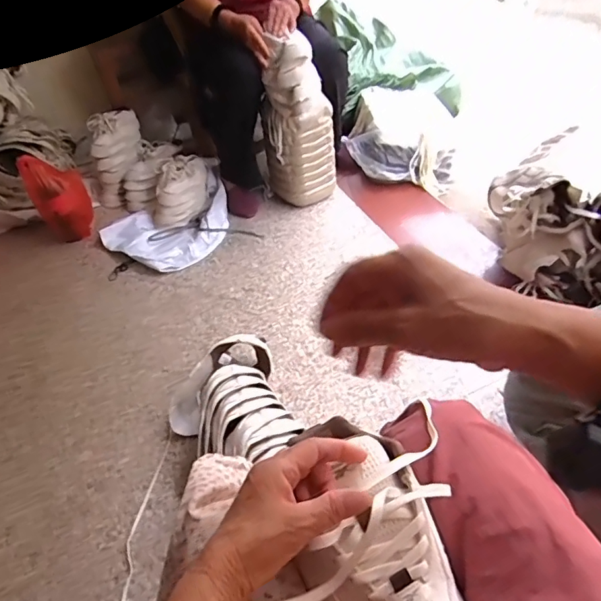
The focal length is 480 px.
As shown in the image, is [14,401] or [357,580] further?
[14,401]

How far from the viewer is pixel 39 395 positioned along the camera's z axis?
1091mm

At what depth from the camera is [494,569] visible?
0.377 m

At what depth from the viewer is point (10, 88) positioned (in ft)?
5.067

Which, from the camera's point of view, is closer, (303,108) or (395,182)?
(303,108)

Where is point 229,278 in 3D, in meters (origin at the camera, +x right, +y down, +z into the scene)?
(-0.192, -0.060, 1.301)

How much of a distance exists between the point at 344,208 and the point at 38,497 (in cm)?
105.7

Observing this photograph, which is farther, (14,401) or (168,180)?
(168,180)

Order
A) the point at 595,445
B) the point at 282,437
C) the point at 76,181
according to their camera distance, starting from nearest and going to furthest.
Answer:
the point at 595,445
the point at 282,437
the point at 76,181

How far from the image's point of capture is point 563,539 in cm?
37.2

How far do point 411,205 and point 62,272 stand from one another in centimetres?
109.1

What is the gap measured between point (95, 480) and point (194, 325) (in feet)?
1.337

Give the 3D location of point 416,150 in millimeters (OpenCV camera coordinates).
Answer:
(355, -460, 1476)

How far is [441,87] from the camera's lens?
5.828 ft

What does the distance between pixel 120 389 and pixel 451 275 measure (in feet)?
3.157

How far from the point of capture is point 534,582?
35.7 centimetres

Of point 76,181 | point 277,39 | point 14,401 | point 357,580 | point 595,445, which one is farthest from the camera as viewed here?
point 76,181

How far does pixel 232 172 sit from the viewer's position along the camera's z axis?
5.190 ft

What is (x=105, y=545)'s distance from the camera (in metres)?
0.828

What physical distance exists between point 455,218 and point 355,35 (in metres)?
1.063

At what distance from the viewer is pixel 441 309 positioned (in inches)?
10.28

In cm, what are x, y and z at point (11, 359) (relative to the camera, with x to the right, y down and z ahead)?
(-70.6, 14.4, 117.6)

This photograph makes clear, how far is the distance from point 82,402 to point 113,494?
260 mm
